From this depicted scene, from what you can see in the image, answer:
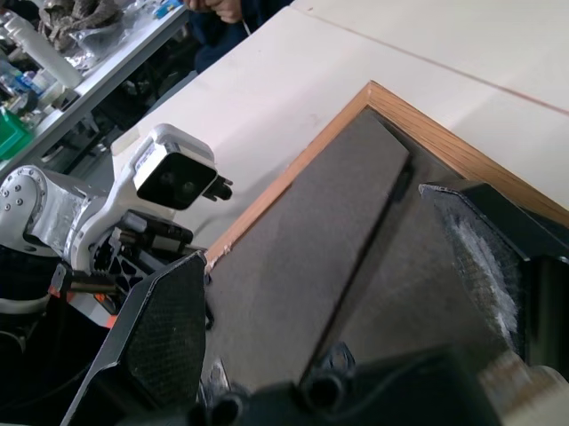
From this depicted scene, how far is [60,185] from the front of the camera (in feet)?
0.809

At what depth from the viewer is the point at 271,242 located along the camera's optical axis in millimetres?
205

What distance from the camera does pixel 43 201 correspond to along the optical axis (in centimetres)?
25.1

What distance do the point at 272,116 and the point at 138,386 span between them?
14.88 inches

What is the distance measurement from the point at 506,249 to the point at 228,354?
148mm

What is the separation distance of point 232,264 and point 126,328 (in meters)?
0.148

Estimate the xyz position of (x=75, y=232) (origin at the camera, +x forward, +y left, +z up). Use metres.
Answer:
(0.220, 0.130, -0.012)

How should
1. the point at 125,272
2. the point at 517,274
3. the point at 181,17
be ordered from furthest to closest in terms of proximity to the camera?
the point at 181,17, the point at 125,272, the point at 517,274

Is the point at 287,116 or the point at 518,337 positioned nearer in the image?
the point at 518,337

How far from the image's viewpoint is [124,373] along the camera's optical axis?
0.209 ft

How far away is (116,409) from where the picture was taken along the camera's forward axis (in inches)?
2.51

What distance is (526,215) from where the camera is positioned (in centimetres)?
7.0

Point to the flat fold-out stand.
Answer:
(356, 214)

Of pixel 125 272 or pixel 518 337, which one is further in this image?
pixel 125 272

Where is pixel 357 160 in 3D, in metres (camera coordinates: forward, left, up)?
(0.192, -0.043, 0.029)

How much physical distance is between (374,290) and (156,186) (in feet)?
0.462

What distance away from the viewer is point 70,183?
0.843ft

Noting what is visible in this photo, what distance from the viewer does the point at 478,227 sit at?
0.244 feet
